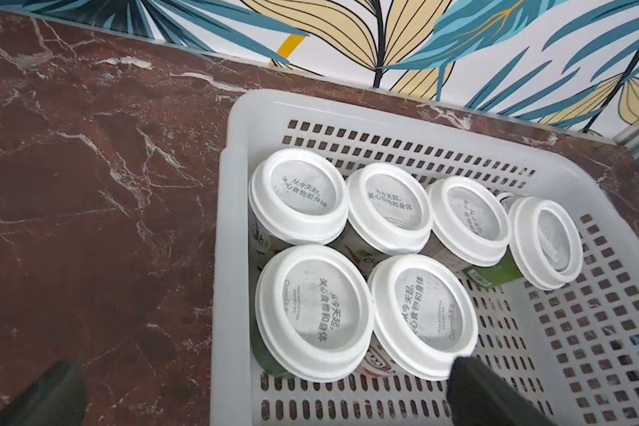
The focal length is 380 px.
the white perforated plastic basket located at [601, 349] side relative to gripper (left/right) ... right
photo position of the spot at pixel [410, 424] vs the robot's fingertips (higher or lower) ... lower
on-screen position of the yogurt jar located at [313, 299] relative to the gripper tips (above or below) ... above
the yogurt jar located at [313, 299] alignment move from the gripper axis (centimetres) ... right by 3 / down by 9
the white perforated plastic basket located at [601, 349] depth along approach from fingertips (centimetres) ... 15
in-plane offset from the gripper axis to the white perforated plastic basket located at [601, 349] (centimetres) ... right by 28 / down by 19
